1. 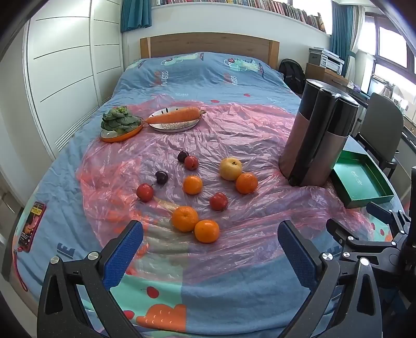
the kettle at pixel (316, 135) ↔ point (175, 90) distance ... 890 millimetres
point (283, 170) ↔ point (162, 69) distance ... 1175 millimetres
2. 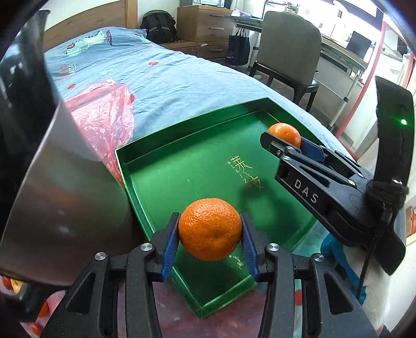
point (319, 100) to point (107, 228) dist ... 1768 millimetres
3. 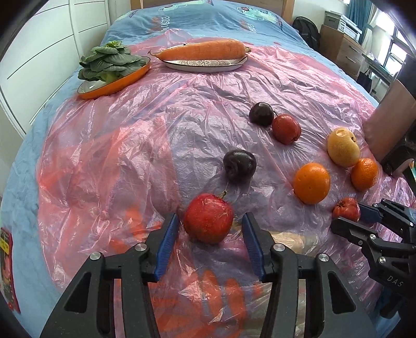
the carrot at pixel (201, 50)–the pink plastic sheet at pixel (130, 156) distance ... 254 millimetres
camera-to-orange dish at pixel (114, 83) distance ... 204 millimetres
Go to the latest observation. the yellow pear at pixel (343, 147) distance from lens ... 134 millimetres
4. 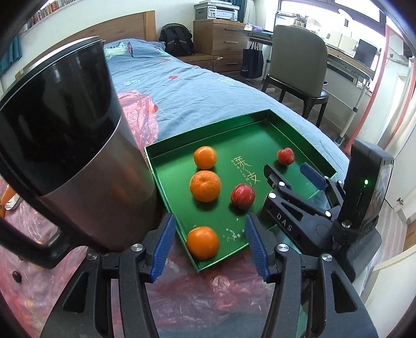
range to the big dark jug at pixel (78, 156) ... 79 millimetres
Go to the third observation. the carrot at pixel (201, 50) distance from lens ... 237 millimetres
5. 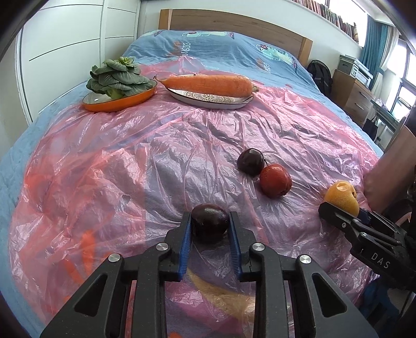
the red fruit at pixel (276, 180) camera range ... 137 millimetres
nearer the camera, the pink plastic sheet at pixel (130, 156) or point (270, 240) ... point (270, 240)
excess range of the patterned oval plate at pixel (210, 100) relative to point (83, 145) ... 109 millimetres
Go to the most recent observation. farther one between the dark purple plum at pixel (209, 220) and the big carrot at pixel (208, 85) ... the big carrot
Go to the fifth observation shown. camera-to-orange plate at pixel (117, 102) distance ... 223 millimetres
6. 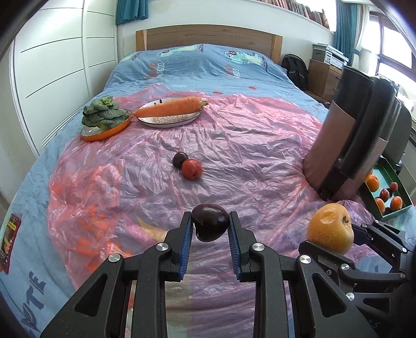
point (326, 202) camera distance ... 218 millimetres
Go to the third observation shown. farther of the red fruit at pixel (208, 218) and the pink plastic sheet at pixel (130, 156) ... the pink plastic sheet
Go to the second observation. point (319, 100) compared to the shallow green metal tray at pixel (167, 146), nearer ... the shallow green metal tray at pixel (167, 146)
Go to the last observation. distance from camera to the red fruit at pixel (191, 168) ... 245 millimetres
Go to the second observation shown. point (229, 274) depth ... 147 millimetres
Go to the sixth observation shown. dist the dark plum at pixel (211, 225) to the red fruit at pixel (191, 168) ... 149 millimetres
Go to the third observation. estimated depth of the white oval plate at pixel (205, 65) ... 236 millimetres
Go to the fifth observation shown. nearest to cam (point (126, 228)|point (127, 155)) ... point (126, 228)
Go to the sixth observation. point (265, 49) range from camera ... 1239 millimetres
